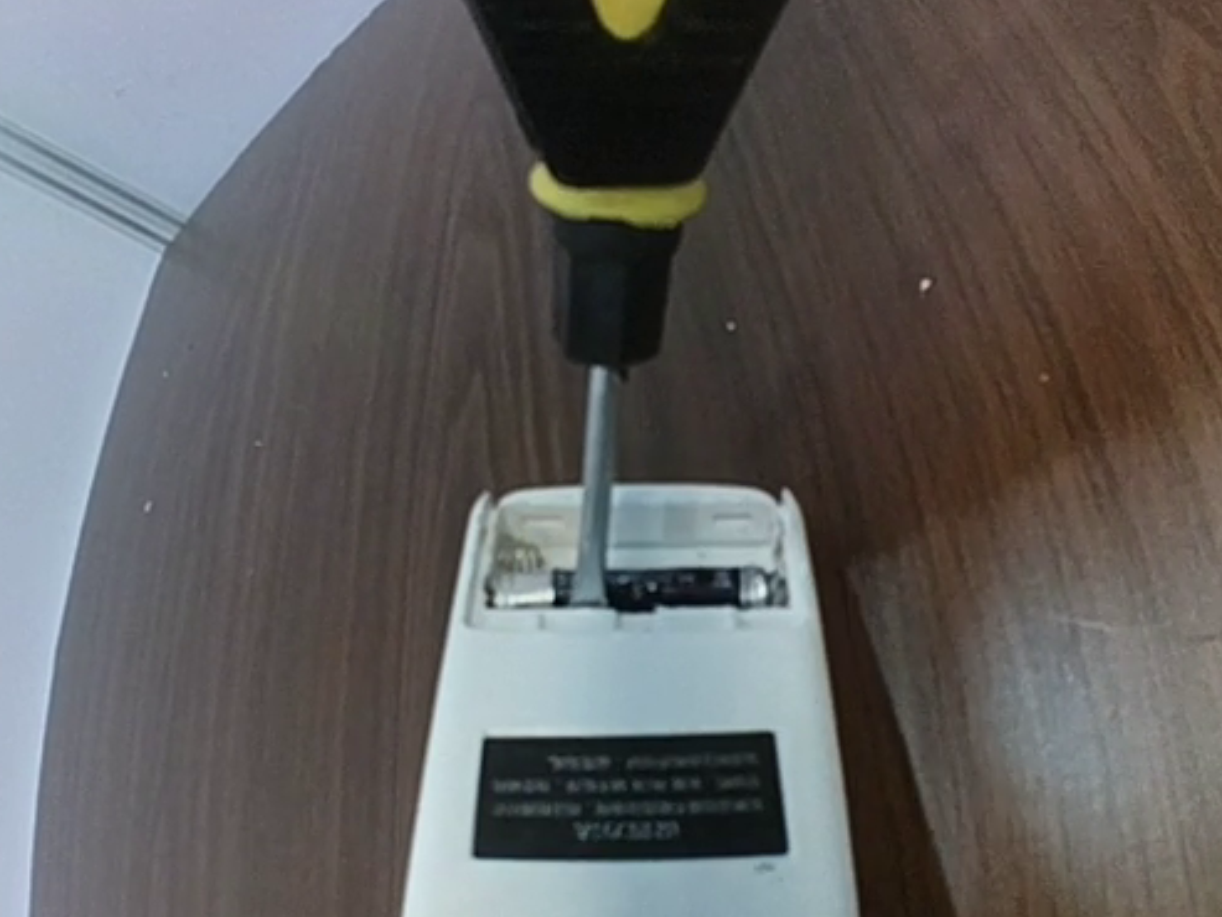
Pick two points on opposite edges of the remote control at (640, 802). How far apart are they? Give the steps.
Actual size: about 5.2 cm
Edges: (420, 802), (843, 802)
Size in pixels = 843 - 420 = 423 px
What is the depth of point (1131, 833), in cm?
9.2
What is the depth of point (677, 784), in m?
0.098
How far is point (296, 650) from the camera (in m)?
0.240
